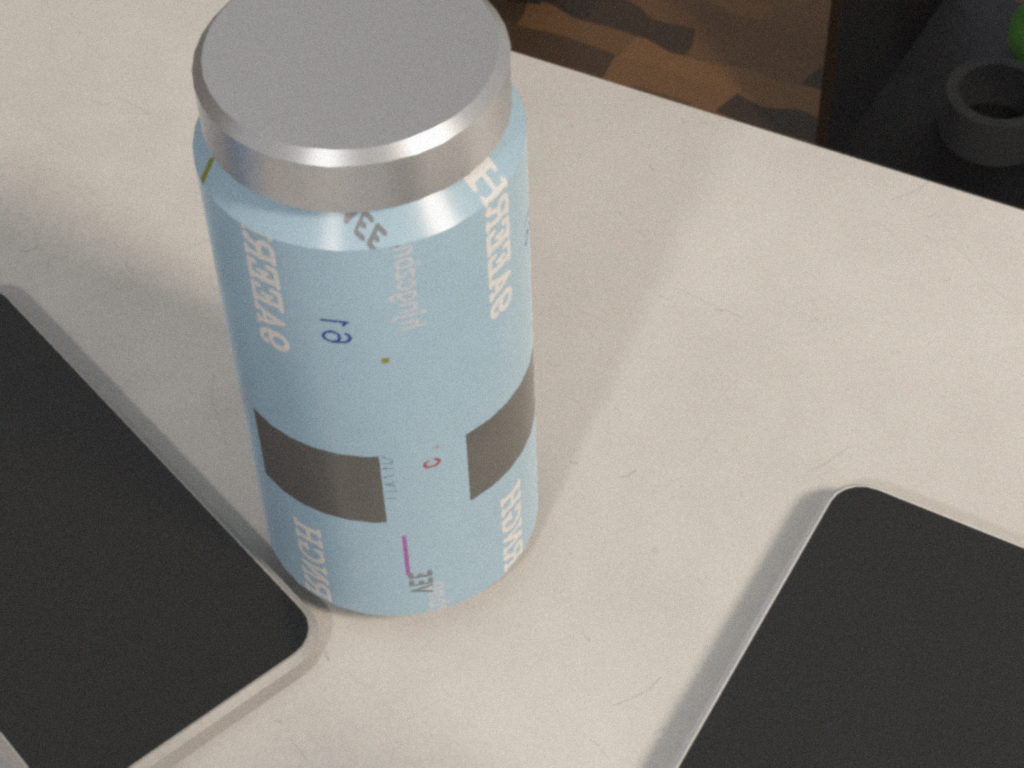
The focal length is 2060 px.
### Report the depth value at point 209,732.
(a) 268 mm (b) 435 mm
(b)

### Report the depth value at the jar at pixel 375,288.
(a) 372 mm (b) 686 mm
(a)

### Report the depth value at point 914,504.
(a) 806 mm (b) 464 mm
(b)

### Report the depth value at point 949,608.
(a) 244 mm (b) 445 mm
(b)

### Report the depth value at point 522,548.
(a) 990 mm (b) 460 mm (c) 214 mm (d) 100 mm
(b)

